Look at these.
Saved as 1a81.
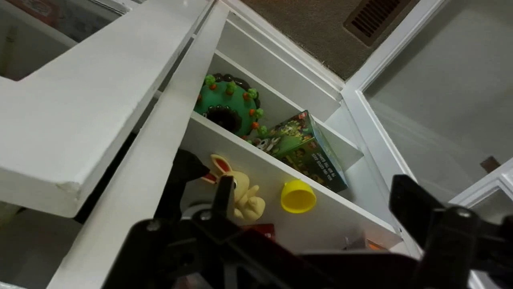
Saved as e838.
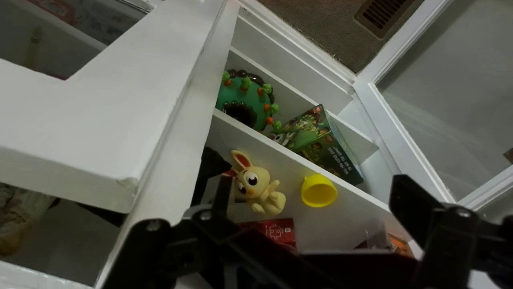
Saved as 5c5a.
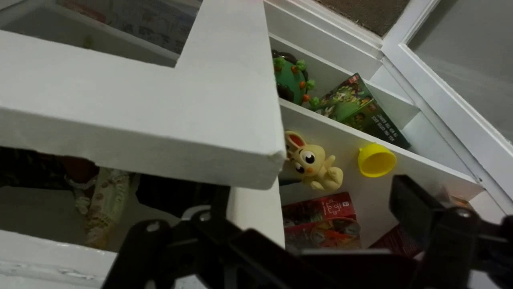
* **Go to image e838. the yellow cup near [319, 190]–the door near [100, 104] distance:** 398 mm
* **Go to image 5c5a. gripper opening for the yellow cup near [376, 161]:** 65 mm
